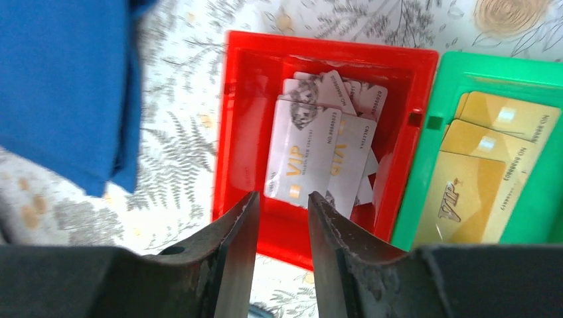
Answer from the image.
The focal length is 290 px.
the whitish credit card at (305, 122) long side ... 8.5 centimeters.
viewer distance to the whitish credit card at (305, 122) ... 23.4 centimeters.
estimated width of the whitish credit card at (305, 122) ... 5.4 centimeters.
